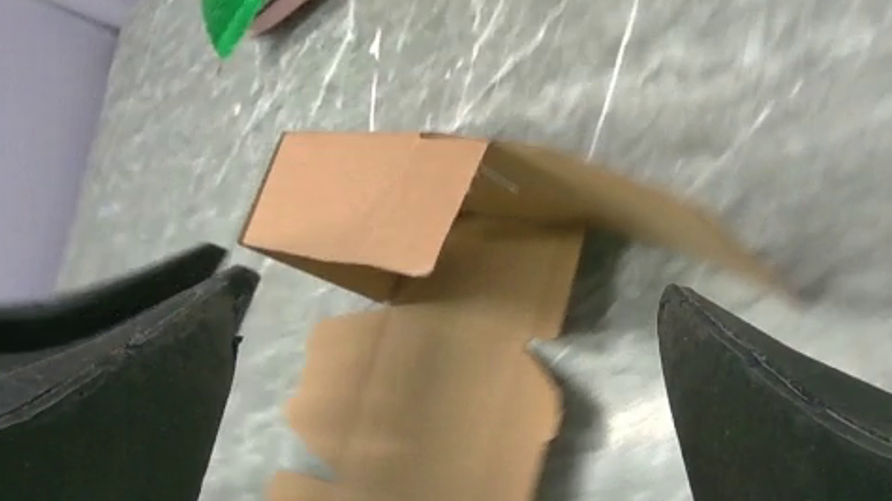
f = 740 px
Query: Report fingertip-to-cardboard @ (425,404) range.
Result: roughly 0.249 meters
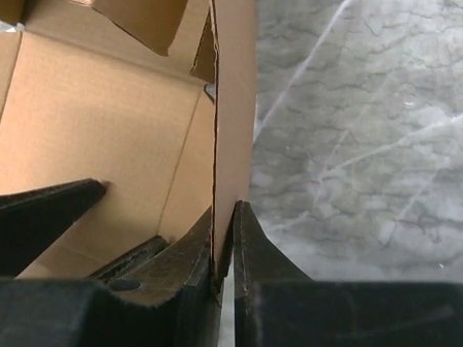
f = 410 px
Query: Report fingertip-to-cardboard @ (76,96) range.
Result: roughly 0.108 meters
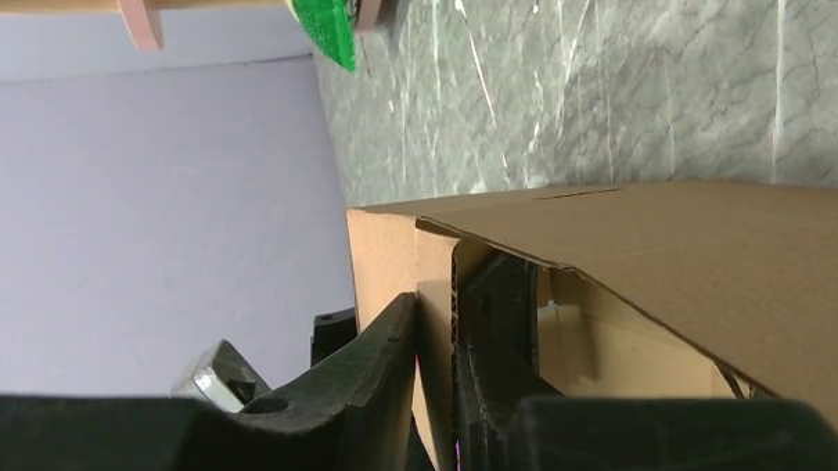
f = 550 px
Query: Report fingertip-to-box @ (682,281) range.
Result: roughly 0.074 meters
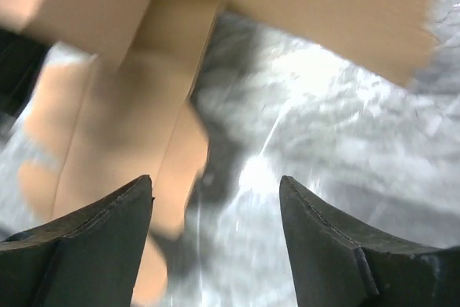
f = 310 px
Query: Report fingertip-to-cardboard @ (88,4) range.
Result: roughly 0.098 meters
